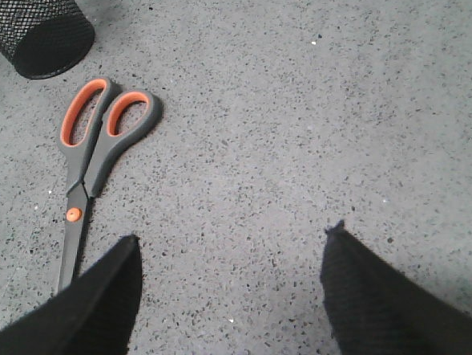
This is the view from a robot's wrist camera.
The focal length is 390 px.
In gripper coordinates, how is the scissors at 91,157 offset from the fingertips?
left by 10.5 cm, down by 3.6 cm, forward by 17.9 cm
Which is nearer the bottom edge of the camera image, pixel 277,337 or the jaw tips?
pixel 277,337
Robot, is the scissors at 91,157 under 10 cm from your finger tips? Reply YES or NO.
NO
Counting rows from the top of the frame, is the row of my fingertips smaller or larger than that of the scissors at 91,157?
larger
